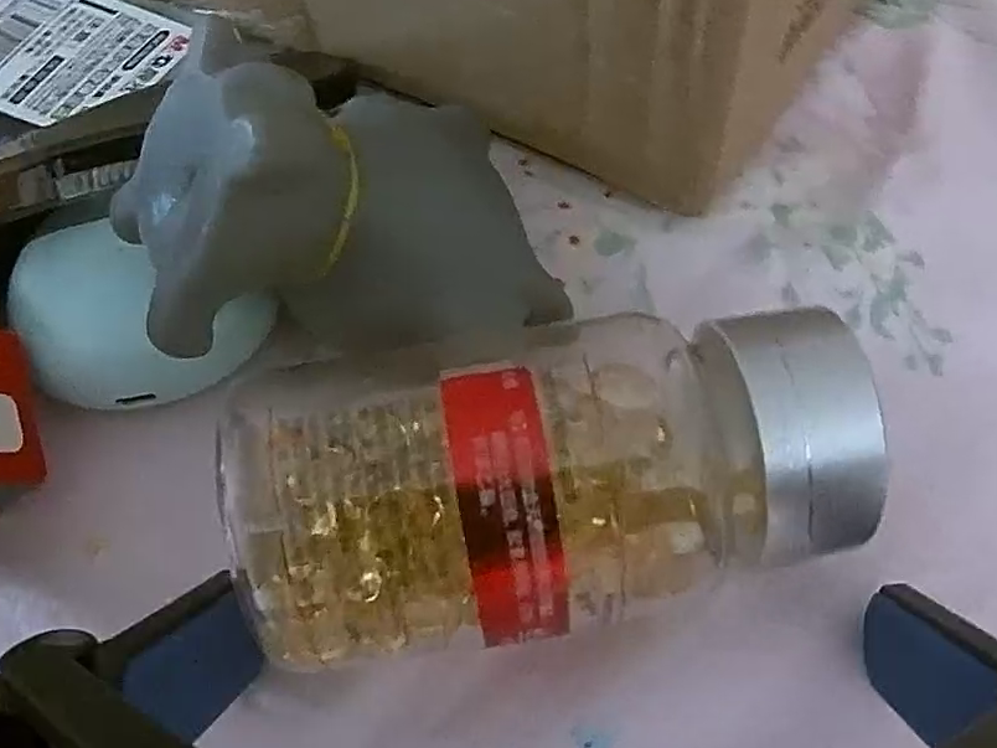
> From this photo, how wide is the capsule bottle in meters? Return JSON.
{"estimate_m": 0.043}
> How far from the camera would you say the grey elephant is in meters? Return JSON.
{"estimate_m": 0.129}
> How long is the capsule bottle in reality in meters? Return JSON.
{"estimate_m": 0.091}
